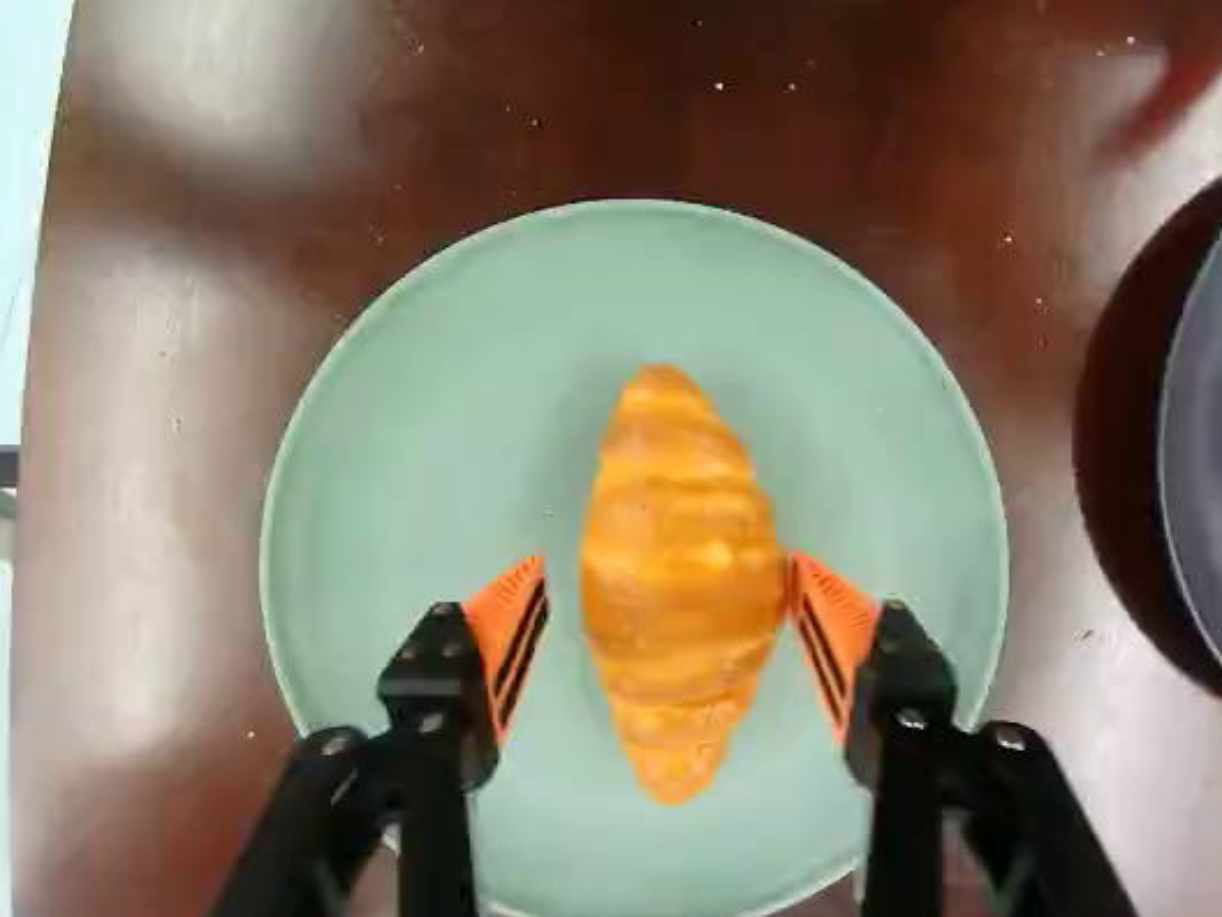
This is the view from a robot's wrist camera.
the croissant at (683, 566) length: 13.8 cm.
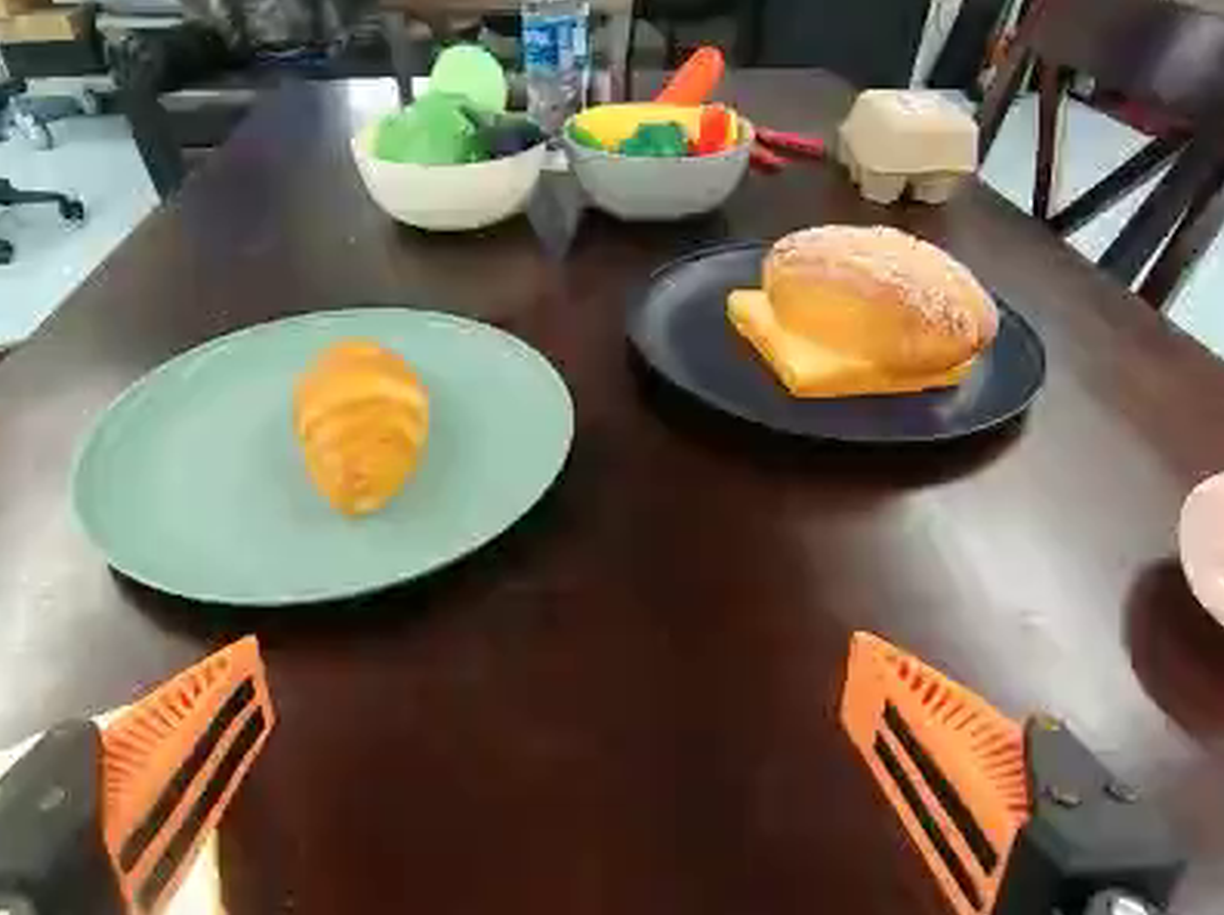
the bun at (867, 291) length: 12.8 cm.
